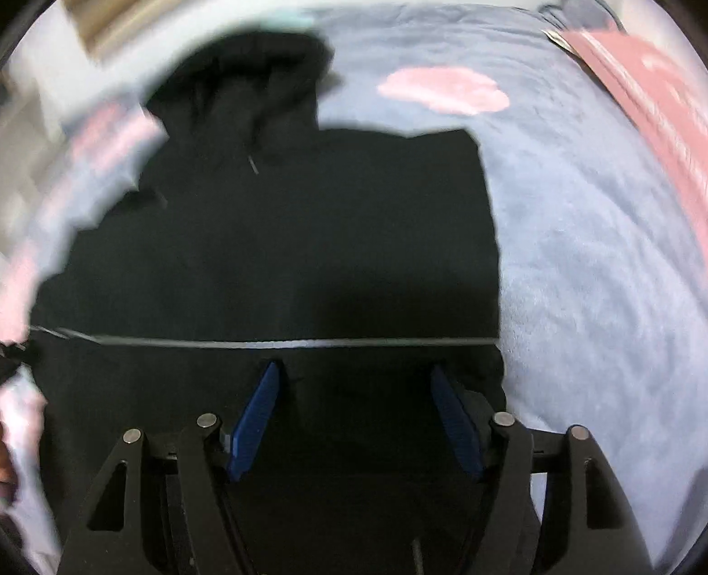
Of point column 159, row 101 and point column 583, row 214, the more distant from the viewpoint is point column 159, row 101.
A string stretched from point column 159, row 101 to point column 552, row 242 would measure 480 mm.
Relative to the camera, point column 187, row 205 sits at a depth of 184 mm.
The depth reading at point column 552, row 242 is 161 mm.
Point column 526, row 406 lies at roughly 123 mm from the camera.
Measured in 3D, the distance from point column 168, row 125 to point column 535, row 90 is 469 mm.
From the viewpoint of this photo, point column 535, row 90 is 243 mm away.
